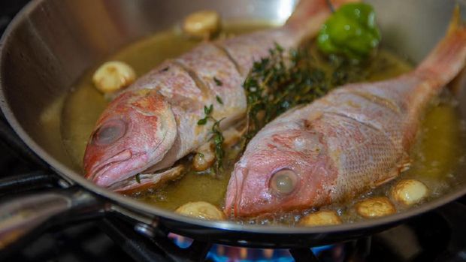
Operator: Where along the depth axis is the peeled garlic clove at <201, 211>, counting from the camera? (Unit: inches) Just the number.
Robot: 18.2
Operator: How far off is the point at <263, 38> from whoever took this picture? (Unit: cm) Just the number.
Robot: 58.4
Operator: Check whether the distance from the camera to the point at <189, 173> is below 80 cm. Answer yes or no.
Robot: Yes
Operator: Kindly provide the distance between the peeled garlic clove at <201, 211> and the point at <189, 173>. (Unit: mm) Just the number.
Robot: 54
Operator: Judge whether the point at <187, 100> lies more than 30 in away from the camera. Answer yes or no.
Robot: No
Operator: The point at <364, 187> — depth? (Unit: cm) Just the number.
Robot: 49.1
